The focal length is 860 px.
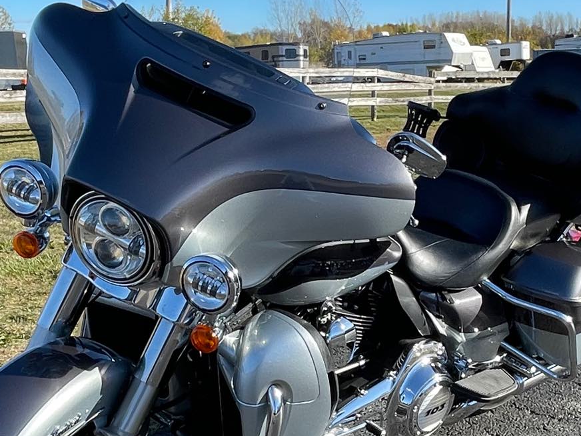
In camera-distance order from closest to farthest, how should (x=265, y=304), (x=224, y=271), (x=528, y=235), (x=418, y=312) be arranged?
(x=224, y=271) < (x=265, y=304) < (x=418, y=312) < (x=528, y=235)

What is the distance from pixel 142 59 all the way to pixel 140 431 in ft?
3.26

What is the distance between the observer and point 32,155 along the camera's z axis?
45.7 feet

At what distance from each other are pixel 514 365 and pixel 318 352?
4.34ft

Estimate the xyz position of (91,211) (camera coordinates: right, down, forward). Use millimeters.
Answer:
(-491, -12, 2214)

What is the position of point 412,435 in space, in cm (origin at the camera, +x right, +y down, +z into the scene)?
(43, 78, 301)

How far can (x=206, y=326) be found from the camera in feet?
7.25

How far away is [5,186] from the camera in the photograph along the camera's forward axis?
255cm

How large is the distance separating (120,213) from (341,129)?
2.18ft

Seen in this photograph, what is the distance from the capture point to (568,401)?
3906mm

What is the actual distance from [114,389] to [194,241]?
470 millimetres

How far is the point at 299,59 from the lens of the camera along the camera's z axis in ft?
9.55

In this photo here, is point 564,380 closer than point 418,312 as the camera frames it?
No

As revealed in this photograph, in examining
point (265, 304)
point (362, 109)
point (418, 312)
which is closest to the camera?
point (265, 304)

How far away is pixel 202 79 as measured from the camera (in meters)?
2.35

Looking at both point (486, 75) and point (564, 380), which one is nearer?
point (564, 380)

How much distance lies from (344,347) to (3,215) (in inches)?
246

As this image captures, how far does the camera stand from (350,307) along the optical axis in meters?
2.88

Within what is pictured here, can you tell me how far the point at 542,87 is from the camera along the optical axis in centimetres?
395

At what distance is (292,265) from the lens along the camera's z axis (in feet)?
8.09

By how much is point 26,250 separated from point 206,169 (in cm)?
67

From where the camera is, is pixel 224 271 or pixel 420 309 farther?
pixel 420 309

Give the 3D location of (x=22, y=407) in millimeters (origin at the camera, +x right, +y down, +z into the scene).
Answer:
(-664, 474, 2182)
